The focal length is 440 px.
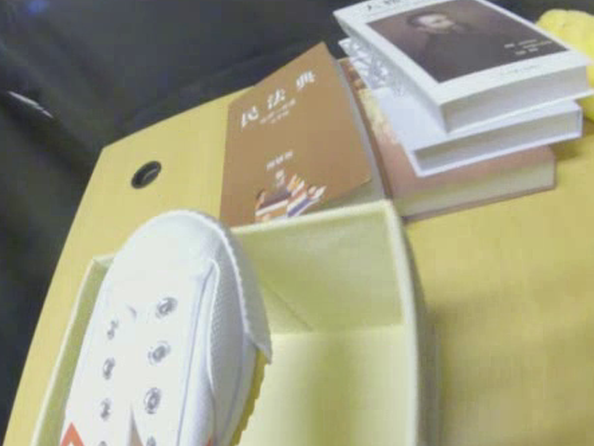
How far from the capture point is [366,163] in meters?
0.361

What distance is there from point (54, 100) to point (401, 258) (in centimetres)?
91.6

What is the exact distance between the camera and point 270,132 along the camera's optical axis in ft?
1.613

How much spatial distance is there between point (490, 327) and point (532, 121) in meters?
0.197

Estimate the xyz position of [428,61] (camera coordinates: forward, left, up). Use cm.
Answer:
(36.5, -12.6, 17.1)

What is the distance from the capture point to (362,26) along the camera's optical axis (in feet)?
1.515

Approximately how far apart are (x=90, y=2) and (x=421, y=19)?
1.952ft

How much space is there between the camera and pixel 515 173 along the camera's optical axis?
35.5 cm

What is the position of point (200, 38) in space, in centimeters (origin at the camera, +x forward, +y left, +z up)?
(75.9, 15.5, 40.9)

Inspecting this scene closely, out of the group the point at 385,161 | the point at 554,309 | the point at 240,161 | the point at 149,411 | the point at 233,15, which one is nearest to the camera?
the point at 149,411

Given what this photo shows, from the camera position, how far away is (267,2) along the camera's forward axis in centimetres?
69.9

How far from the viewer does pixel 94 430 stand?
0.422 ft

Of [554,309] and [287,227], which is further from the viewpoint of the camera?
[554,309]

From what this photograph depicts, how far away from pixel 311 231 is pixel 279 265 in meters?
0.045

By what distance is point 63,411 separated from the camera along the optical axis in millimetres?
210

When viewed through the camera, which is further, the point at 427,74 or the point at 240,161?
the point at 240,161

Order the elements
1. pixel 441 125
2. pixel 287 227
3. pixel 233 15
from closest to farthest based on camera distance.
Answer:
pixel 287 227
pixel 441 125
pixel 233 15

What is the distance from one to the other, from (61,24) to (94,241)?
0.511 meters

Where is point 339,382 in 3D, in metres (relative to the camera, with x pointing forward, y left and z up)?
(0.326, -0.038, -0.140)

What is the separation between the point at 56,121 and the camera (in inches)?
34.45

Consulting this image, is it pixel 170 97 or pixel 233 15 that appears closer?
pixel 233 15

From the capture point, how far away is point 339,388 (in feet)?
1.059

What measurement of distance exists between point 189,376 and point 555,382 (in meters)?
0.275
